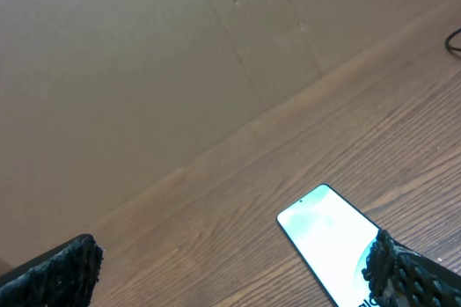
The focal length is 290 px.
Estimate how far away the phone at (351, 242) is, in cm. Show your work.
Physical size ~ 7.3 cm
Endpoints: (312, 270), (376, 226)
Size in pixels = sqrt((376 - 312)**2 + (270 - 226)**2) = 78 px
Depth = focal length * physical size / size in pixels = 290 * 7.3 / 78 = 27.1 cm
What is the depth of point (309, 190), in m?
0.365
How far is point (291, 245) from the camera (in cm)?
31.0
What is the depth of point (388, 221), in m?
0.274
